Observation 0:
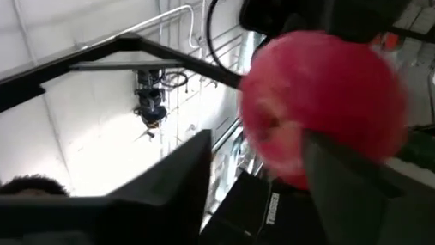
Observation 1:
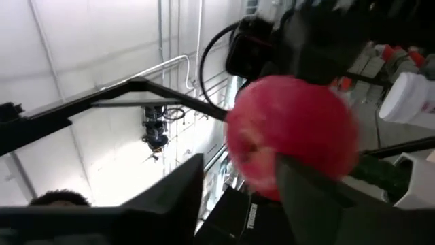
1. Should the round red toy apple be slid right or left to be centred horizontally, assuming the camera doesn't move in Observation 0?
Left.
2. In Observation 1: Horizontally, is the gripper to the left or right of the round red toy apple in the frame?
Left.
